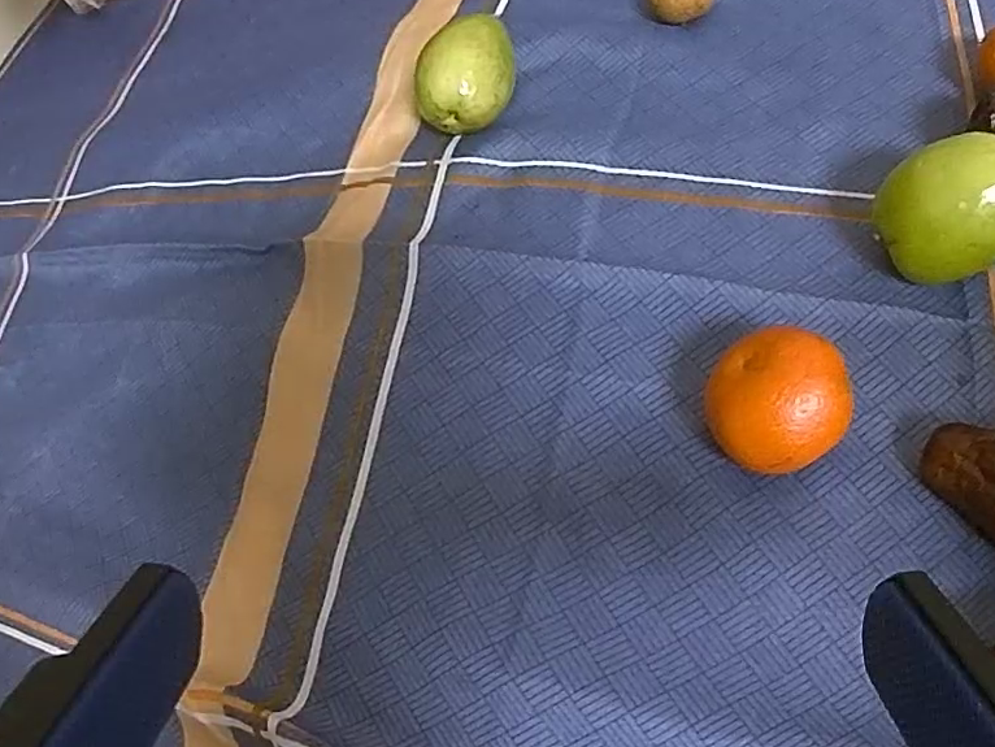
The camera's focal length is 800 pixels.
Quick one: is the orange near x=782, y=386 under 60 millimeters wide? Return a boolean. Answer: True
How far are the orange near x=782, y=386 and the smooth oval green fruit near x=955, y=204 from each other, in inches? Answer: 2.8 inches
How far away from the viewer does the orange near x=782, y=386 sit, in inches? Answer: 7.3 inches
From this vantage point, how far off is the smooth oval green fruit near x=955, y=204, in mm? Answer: 191 millimeters
